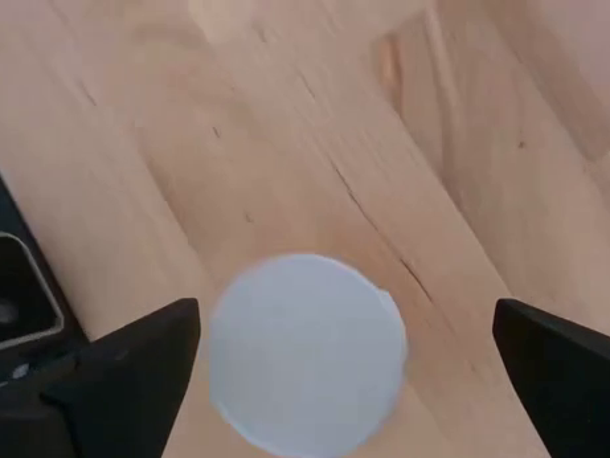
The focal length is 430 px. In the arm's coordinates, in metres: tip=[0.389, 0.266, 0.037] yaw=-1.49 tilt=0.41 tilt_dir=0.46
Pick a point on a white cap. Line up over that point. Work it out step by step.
White cap: at (307, 331)
Spot straight below the gripper: (353, 314)
Offset right in the picture ≈ -0.009 m
Offset up in the picture ≈ -0.001 m
Picture right, in the arm's axes = (cos(yaw), sin(yaw)) = (cos(-1.49), sin(-1.49)) = (0.081, -0.997)
Picture up, in the arm's axes = (-sin(yaw), cos(yaw)) = (0.997, 0.081)
Move = offset right · picture right + offset up · picture up = -0.009 · (0.081, -0.997) + (-0.001) · (0.997, 0.081) = (-0.002, 0.009) m
Target = tip + move = (0.389, 0.266) + (-0.002, 0.009) = (0.387, 0.275) m
Length of the move = √((-0.002)² + 0.009²) = 0.009 m
Lined up already (within 0.02 m)? 0.009 < 0.02, so yes
